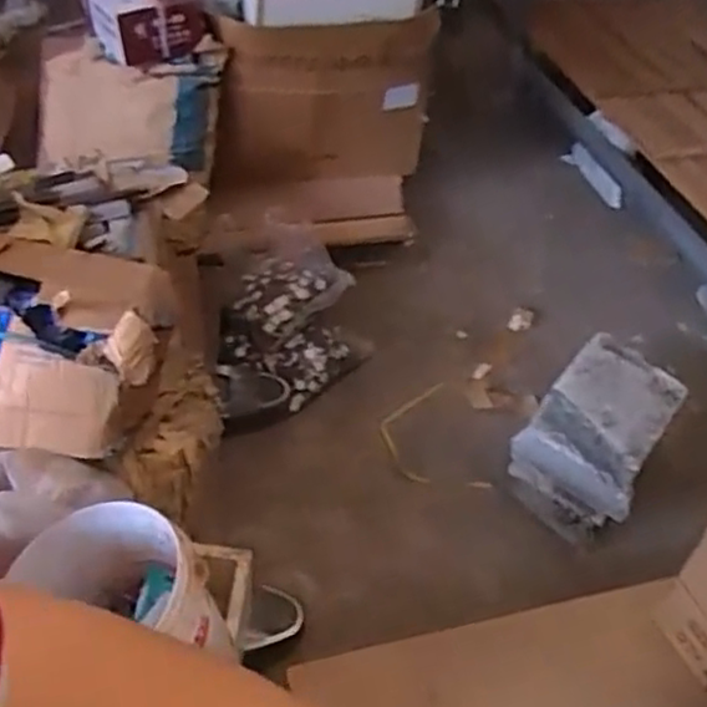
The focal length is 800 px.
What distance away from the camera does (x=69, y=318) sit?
1.124 metres

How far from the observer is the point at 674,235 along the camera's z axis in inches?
88.58

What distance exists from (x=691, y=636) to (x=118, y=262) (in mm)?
1125

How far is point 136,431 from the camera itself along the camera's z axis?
1.289 m

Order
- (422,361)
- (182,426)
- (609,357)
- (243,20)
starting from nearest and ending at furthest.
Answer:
(182,426)
(609,357)
(243,20)
(422,361)

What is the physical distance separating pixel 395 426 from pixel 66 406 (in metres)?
0.845

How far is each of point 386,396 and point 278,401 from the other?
26.4cm

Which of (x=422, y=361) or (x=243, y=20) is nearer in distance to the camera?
(x=243, y=20)

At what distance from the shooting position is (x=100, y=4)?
1756 millimetres

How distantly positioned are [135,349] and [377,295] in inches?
41.44

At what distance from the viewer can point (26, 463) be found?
114.0 centimetres

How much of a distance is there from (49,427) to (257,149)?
41.32 inches

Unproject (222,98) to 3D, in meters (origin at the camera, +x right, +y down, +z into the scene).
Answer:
(-0.312, -0.604, 1.860)

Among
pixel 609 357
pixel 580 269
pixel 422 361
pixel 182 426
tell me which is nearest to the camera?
pixel 182 426

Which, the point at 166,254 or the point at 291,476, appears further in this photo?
the point at 166,254

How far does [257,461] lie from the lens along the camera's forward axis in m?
1.704

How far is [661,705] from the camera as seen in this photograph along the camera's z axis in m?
1.329

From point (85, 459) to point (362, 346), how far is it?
94.5 cm

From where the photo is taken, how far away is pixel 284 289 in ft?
5.935

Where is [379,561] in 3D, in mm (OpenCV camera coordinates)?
(50, 428, 1655)

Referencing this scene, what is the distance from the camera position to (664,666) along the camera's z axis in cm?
133.8

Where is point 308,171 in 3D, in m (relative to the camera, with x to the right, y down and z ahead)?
(-0.119, -0.471, 2.043)

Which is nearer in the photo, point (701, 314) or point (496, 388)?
point (496, 388)
